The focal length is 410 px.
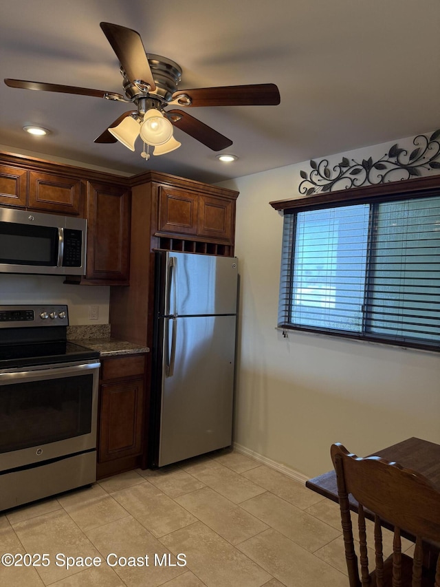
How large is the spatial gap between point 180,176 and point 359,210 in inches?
62.7

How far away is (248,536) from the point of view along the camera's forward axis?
233 centimetres

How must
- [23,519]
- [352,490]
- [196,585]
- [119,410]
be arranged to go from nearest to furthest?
1. [352,490]
2. [196,585]
3. [23,519]
4. [119,410]

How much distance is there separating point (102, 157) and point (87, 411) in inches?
72.8

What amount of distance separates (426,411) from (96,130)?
2.58m

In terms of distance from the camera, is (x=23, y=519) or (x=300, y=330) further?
(x=300, y=330)

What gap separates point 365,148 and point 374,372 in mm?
1434

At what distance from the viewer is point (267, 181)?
3.31m

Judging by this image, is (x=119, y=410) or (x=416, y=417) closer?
(x=416, y=417)

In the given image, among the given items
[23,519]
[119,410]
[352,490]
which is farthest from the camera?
[119,410]

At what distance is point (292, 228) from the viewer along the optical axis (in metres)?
3.15

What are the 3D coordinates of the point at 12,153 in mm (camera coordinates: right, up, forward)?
(-1335, 899, 2658)

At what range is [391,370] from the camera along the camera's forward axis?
252 cm

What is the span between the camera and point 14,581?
1.91 m

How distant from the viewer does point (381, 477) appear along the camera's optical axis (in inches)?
44.1

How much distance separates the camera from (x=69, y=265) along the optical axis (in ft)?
9.45

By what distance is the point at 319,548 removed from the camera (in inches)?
88.4

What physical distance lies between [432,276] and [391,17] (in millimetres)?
1446

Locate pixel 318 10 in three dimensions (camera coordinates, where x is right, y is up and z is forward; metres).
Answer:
(0.33, 0.93, 1.36)

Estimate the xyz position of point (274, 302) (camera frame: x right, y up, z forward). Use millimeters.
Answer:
(432, -71, 3258)

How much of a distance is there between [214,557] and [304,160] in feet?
8.48

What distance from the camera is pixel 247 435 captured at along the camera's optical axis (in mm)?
3467
